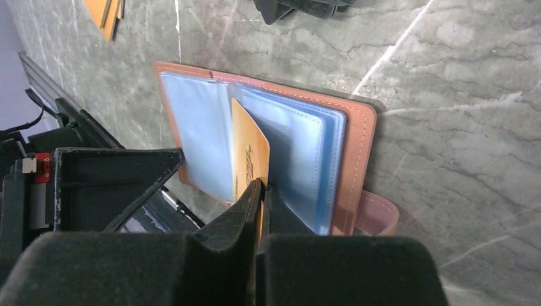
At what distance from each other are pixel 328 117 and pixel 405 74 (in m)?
0.034

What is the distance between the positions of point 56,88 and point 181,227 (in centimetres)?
35.0

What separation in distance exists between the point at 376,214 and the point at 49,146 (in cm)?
42.3

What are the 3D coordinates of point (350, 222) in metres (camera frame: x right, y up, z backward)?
(0.036, -0.034, -0.133)

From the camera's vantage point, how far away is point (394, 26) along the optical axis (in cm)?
9.7

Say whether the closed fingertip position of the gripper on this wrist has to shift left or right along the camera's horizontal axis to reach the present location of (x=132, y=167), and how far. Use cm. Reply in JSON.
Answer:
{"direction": "left", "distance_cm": 10.1}

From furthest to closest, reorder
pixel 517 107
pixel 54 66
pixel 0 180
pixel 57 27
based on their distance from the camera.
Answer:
pixel 54 66, pixel 57 27, pixel 0 180, pixel 517 107

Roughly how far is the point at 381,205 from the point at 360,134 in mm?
36

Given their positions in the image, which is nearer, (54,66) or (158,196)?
(158,196)

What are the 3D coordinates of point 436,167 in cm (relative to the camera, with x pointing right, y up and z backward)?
(6.1, -0.6, -10.5)

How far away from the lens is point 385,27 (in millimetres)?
99

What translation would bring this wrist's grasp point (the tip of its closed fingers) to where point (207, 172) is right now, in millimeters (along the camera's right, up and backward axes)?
(-45, 3, -57)

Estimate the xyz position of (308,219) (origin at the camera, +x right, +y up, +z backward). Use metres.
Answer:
(0.017, -0.036, -0.147)

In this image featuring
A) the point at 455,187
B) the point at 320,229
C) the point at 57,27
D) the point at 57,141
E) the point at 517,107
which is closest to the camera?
the point at 517,107

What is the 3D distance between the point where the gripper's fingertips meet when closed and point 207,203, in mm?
113

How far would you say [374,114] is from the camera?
110mm

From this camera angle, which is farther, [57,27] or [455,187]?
[57,27]

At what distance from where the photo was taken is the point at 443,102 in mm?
96

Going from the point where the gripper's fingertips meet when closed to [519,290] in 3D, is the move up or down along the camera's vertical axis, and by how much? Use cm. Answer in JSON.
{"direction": "down", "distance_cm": 3.3}

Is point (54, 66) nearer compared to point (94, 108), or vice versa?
point (94, 108)

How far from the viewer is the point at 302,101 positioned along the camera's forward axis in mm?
129

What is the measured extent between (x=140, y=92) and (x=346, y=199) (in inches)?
8.38

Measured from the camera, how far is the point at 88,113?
390 mm

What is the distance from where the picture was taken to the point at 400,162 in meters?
0.114

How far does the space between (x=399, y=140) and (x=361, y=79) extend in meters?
0.029

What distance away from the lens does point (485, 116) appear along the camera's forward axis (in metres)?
0.089

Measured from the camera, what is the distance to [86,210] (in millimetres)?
189
